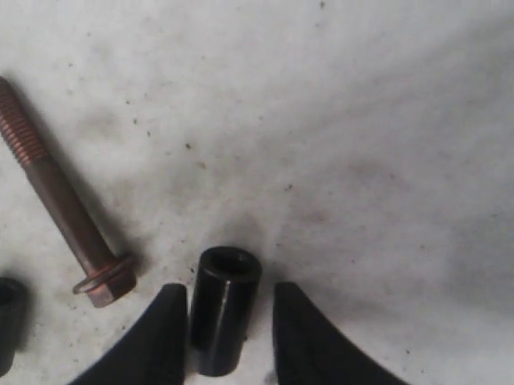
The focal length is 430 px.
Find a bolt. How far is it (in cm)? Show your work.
Location: (110, 278)
Edge pixels: (9, 83), (115, 299)
Size in the image = √((115 − 9)² + (299 − 83)²) = 241 px
Physical size ≈ 7.2 cm
Distance from the camera = focal length × physical size / size in the image = 430 × 7.2 / 241 = 12.8 cm
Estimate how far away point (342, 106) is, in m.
0.110
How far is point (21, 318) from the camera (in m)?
0.158
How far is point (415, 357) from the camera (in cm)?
12.6
